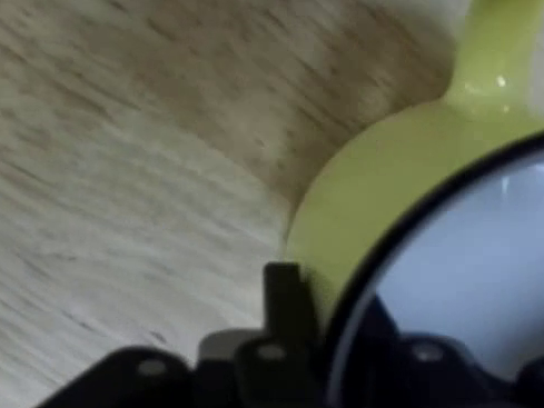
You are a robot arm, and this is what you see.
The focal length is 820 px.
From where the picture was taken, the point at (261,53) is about 20.4cm away.
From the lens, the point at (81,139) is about 20.5cm away.
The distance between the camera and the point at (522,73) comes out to 19.7cm.
